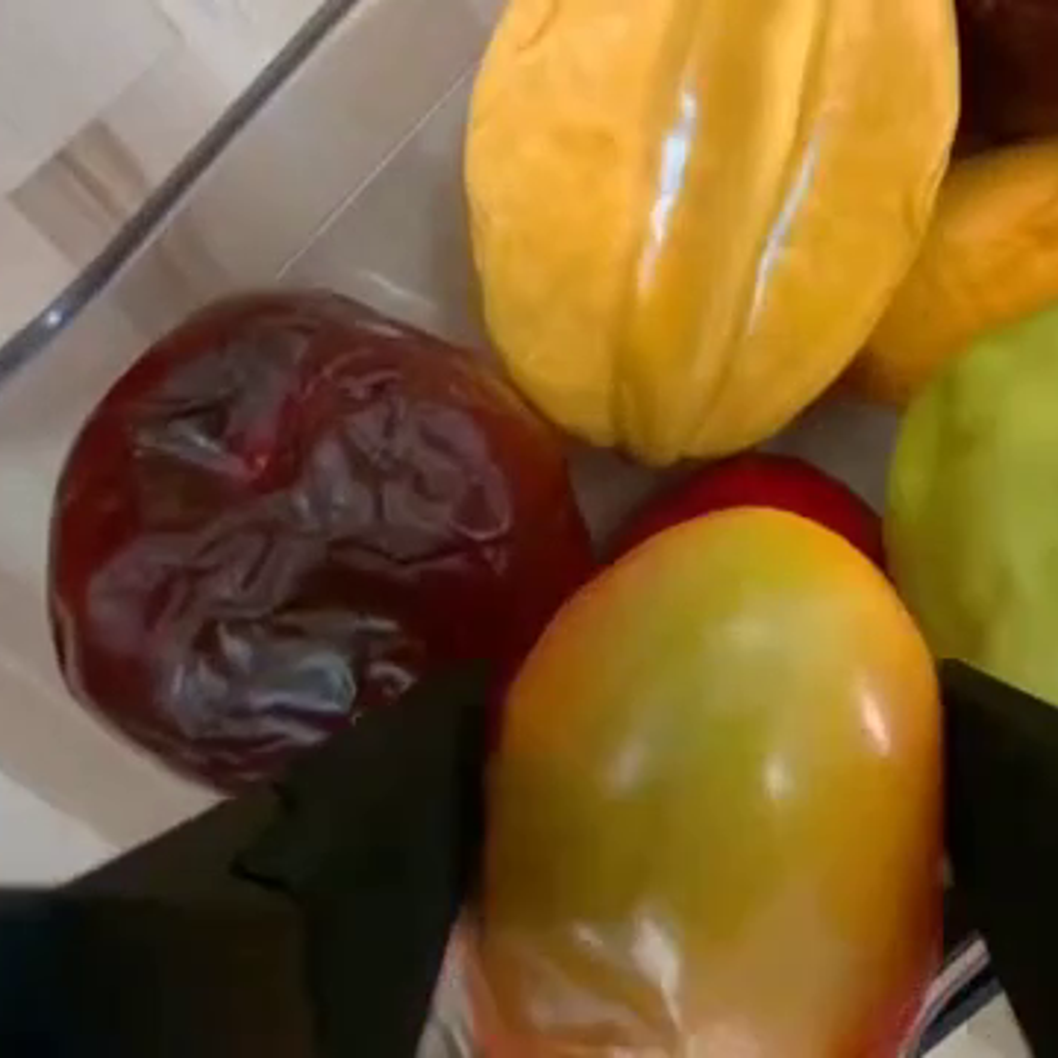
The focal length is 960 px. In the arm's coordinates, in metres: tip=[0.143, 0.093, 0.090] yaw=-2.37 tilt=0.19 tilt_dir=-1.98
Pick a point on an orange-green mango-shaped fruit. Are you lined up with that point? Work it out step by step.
Orange-green mango-shaped fruit: pixel (709, 792)
Going straight down, the gripper lands at: (709, 695)
Offset right in the image ~ -0.008 m
Offset up in the image ~ 0.003 m
Image right, in the arm's axes = (cos(yaw), sin(yaw)) = (cos(-2.37), sin(-2.37)) = (-0.717, -0.697)
Image up, in the arm's axes = (-sin(yaw), cos(yaw)) = (0.697, -0.717)
Move = offset right * image right + offset up * image up = -0.008 * (-0.717, -0.697) + 0.003 * (0.697, -0.717) = (0.008, 0.003) m
Target = tip + move = (0.143, 0.093) + (0.008, 0.003) = (0.151, 0.096) m
Distance to move = sqrt(0.008**2 + 0.003**2) = 0.009 m
Lined up (within 0.02 m)? 0.009 < 0.02, so yes
